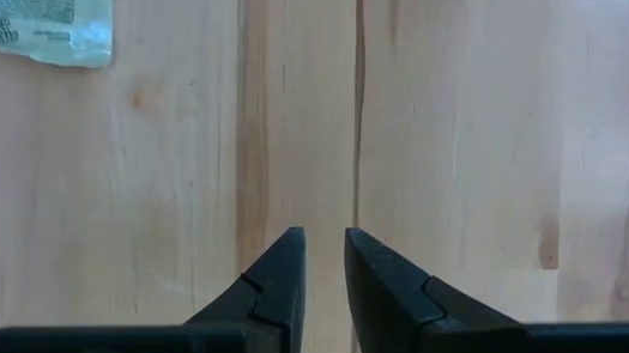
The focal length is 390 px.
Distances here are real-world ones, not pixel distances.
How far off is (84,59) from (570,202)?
7.50 inches

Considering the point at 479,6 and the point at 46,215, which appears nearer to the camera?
the point at 46,215

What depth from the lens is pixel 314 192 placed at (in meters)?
0.14

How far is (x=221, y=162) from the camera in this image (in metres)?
0.14

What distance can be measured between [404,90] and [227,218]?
0.266ft

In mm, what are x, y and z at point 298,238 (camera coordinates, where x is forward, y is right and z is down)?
(97, -4, 15)

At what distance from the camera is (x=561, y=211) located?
16.2cm

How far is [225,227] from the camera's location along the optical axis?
138mm

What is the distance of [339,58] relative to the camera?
0.14 metres

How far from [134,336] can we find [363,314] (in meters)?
0.06

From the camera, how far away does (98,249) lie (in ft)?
0.43

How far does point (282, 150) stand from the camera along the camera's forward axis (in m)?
0.14

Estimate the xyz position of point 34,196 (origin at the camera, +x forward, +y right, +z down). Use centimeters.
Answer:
(12.6, -9.5, 0.7)

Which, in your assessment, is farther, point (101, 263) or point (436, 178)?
point (436, 178)

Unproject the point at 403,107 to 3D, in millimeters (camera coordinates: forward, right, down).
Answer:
(149, 33, -26)

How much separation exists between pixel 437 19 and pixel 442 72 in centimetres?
2.0

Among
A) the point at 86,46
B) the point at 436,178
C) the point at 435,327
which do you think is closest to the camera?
the point at 435,327

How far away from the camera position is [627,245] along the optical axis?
0.17m

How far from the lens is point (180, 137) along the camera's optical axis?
0.443 ft

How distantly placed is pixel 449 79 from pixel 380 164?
0.140 feet

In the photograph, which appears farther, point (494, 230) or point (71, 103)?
point (494, 230)

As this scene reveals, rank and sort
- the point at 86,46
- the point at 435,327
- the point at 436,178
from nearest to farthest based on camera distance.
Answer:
the point at 435,327 → the point at 86,46 → the point at 436,178

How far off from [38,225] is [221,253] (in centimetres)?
6.2
